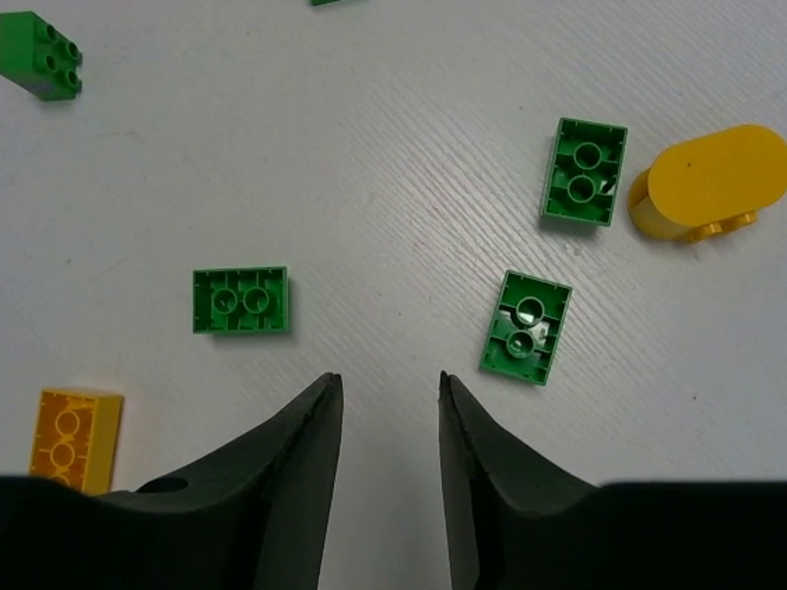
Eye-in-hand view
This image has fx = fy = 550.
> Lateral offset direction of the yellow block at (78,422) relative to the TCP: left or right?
left
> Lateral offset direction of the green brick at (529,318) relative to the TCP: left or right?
right
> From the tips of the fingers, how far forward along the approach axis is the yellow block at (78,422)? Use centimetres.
approximately 5.3 cm
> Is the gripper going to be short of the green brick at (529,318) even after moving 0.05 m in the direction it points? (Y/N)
Y
